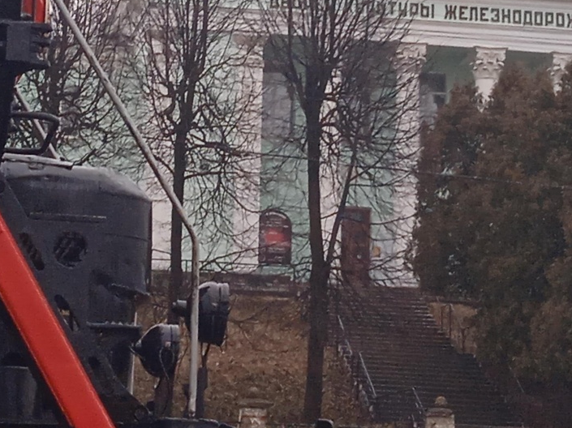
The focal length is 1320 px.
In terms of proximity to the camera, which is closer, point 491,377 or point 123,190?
point 123,190

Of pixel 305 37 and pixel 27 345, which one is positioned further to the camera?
pixel 305 37

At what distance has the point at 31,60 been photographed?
561 centimetres

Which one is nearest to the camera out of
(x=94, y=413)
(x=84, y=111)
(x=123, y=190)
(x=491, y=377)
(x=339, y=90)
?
(x=94, y=413)

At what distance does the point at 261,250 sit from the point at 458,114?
6.20m

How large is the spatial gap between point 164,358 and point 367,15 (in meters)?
20.0

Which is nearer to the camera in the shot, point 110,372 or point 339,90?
point 110,372

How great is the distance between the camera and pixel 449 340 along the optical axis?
32739 mm

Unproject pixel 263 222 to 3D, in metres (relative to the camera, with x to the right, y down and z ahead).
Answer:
(-0.61, 0.22, 35.22)

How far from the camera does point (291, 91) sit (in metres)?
26.8

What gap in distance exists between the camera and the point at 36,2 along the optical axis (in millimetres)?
6109

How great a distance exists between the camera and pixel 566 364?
27676mm

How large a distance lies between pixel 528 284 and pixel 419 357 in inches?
132

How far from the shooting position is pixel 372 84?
85.6 ft

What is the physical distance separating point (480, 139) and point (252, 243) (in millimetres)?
6405

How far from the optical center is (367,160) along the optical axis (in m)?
29.8

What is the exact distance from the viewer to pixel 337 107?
1014 inches

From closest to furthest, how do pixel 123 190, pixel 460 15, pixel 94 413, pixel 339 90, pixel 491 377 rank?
1. pixel 94 413
2. pixel 123 190
3. pixel 339 90
4. pixel 491 377
5. pixel 460 15

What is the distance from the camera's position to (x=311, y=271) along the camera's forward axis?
83.2ft

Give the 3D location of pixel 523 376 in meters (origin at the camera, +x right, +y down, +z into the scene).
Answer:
(5.14, 3.51, 29.34)

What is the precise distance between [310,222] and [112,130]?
225 inches

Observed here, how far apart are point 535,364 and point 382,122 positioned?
6.27 meters

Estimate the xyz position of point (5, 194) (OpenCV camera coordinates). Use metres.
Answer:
(-1.18, -0.08, 5.49)
